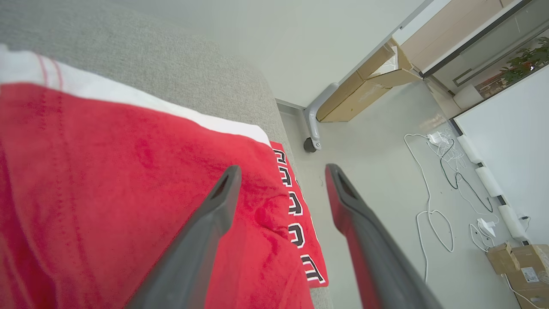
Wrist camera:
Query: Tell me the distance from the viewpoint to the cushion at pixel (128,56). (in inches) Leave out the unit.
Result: 8.1
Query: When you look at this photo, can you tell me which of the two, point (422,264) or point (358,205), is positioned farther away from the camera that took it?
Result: point (422,264)
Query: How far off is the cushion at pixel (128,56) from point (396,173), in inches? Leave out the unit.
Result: 56.1
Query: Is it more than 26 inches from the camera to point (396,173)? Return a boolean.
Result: True
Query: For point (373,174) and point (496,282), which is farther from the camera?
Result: point (496,282)
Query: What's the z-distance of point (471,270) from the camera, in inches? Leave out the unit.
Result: 48.1
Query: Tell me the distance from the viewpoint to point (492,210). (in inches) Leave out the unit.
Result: 78.6
